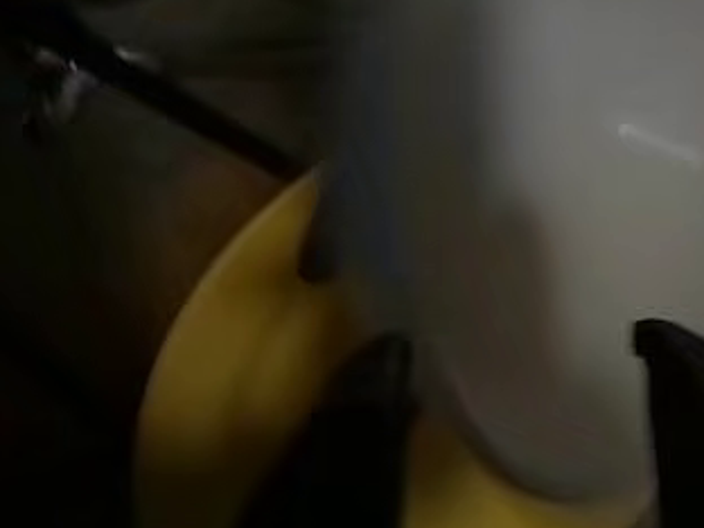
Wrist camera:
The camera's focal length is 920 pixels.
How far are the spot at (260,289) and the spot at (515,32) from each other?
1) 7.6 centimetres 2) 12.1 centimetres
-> 1)
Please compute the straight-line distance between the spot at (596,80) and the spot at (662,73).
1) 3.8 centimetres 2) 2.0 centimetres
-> 2)
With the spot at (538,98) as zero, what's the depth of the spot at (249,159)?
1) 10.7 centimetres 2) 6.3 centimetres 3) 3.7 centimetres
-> 3)
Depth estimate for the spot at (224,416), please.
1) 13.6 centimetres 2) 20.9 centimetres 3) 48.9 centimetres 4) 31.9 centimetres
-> 2)
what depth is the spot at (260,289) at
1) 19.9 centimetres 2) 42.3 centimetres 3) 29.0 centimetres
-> 1)
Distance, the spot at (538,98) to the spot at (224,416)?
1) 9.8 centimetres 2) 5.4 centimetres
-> 1)
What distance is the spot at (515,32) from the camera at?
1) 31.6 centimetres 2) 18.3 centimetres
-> 2)
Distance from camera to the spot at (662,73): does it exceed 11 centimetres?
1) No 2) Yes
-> 2)
